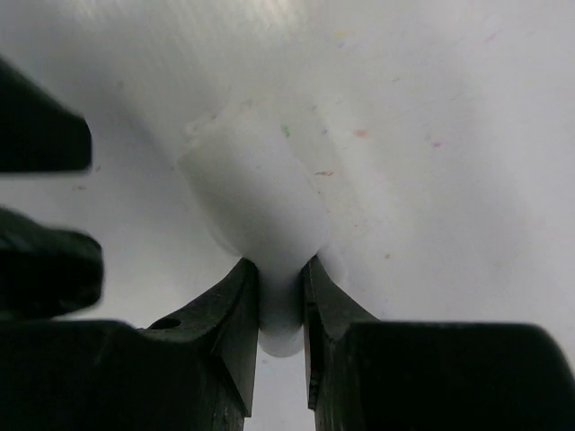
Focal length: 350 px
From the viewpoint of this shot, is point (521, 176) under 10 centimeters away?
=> nope
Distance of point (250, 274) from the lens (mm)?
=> 116
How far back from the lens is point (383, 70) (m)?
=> 0.170
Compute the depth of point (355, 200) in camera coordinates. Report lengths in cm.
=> 19.2
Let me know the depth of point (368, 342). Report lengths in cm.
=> 3.3
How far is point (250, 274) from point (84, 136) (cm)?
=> 6.2
